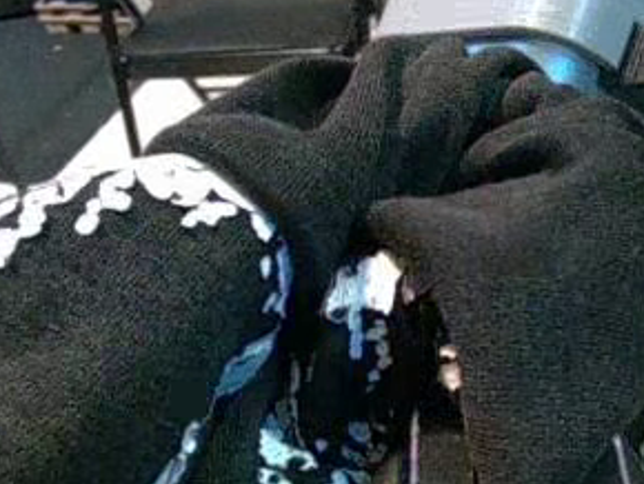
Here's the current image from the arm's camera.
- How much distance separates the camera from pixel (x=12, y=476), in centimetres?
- 7.5cm
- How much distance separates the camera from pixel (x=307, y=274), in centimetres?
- 9.9cm
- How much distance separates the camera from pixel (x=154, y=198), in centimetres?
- 9.2cm
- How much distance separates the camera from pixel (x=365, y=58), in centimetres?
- 12.5cm
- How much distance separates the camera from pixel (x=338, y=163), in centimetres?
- 9.2cm
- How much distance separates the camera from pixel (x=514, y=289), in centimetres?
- 8.0cm
